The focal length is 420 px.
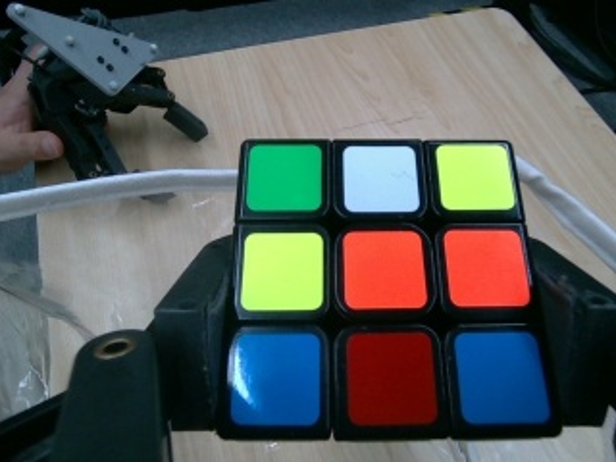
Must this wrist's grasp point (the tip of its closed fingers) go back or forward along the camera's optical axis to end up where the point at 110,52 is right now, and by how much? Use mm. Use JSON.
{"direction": "forward", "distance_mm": 200}

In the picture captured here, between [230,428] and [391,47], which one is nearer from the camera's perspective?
[230,428]

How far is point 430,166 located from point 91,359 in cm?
6.8

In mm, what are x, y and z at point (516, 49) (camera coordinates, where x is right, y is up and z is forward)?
(266, 231, 514)

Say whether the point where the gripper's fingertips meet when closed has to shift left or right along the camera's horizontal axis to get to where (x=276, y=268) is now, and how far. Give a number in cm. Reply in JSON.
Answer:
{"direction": "left", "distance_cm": 2.2}

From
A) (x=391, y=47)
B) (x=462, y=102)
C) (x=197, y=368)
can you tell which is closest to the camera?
(x=197, y=368)

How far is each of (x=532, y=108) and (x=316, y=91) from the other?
0.25m

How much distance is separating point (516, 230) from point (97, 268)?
1.149ft

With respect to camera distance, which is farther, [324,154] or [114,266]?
[114,266]

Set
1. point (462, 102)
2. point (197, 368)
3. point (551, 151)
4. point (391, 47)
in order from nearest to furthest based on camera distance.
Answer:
point (197, 368) → point (551, 151) → point (462, 102) → point (391, 47)

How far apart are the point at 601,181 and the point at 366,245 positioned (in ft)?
1.49

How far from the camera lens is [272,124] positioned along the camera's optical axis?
1.434 feet

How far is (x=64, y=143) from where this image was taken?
0.33 meters

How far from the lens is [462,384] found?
0.07 meters

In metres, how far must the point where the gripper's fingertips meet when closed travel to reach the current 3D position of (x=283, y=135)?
0.34

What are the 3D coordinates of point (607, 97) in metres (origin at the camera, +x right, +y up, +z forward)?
(1.067, 0.477, 1.416)

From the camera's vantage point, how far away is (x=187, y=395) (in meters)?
0.07

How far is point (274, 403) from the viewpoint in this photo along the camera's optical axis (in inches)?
2.70

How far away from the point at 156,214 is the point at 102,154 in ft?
0.22

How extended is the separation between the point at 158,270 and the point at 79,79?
0.16 meters

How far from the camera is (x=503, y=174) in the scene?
0.270 ft

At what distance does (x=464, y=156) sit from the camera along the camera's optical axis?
0.275ft

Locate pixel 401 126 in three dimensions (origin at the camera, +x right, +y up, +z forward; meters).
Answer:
(0.101, 0.112, 0.443)

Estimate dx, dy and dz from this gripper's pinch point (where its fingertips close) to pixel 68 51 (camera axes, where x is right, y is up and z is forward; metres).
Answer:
(-0.178, 0.131, 0.182)

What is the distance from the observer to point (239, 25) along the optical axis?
1.53m

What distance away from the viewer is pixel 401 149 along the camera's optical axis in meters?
0.09
